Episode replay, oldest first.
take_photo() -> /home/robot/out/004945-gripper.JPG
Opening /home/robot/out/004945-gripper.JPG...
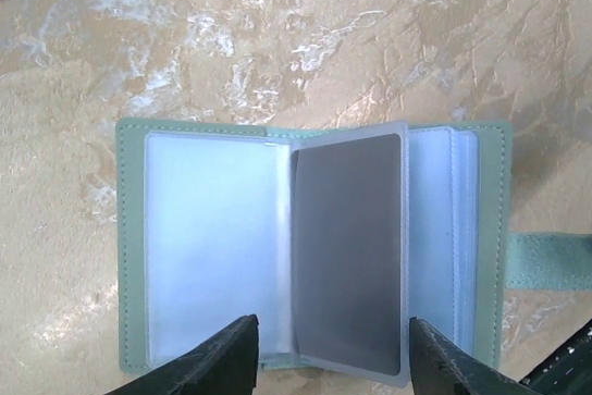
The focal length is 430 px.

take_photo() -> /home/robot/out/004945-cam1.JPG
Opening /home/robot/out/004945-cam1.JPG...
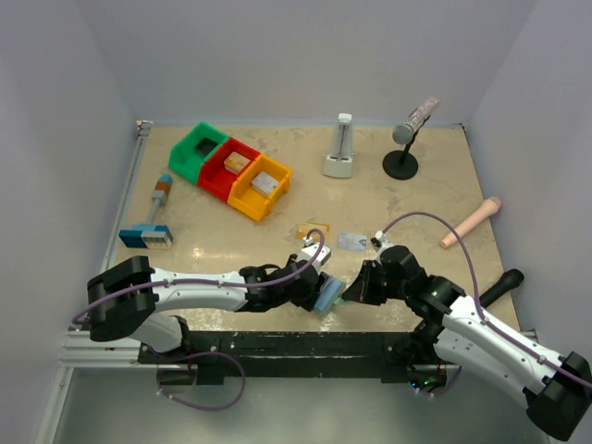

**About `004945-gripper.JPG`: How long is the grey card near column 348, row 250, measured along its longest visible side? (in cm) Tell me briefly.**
9.1 cm.

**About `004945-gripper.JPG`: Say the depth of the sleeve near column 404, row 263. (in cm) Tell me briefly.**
14.1 cm.

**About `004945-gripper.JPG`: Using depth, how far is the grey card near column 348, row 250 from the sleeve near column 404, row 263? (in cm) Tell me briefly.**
Just about 2.5 cm.

